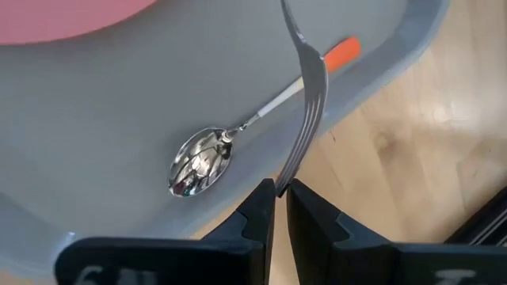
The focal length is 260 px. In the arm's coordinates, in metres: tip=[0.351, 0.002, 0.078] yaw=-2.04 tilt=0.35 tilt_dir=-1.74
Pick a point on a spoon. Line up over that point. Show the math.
Spoon: pixel (202, 162)
Where the gripper would land: (233, 146)
Offset right in the image ≈ -0.024 m
Offset up in the image ≈ -0.009 m
Image right, in the arm's axes = (cos(yaw), sin(yaw)) = (cos(-2.04), sin(-2.04)) = (-0.452, -0.892)
Image up, in the arm's axes = (-sin(yaw), cos(yaw)) = (0.892, -0.452)
Move = offset right × image right + offset up × image up = -0.024 × (-0.452, -0.892) + (-0.009) × (0.892, -0.452) = (0.003, 0.025) m
Goal = tip + move = (0.351, 0.002) + (0.003, 0.025) = (0.354, 0.027) m
Distance to move = √(0.003² + 0.025²) = 0.025 m
Lined up before moving (within 0.02 m)? 0.025 ≥ 0.02, so no
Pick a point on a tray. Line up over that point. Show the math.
Tray: pixel (95, 119)
Where the gripper would land: (233, 146)
Offset right in the image ≈ -0.084 m
Offset up in the image ≈ 0.024 m
Image right, in the arm's axes = (cos(yaw), sin(yaw)) = (cos(-2.04), sin(-2.04)) = (-0.452, -0.892)
Image up, in the arm's axes = (-sin(yaw), cos(yaw)) = (0.892, -0.452)
Move = offset right × image right + offset up × image up = -0.084 × (-0.452, -0.892) + 0.024 × (0.892, -0.452) = (0.059, 0.064) m
Goal = tip + move = (0.351, 0.002) + (0.059, 0.064) = (0.410, 0.066) m
Distance to move = √(0.059² + 0.064²) = 0.087 m
Lined up before moving (within 0.02 m)? 0.087 ≥ 0.02, so no
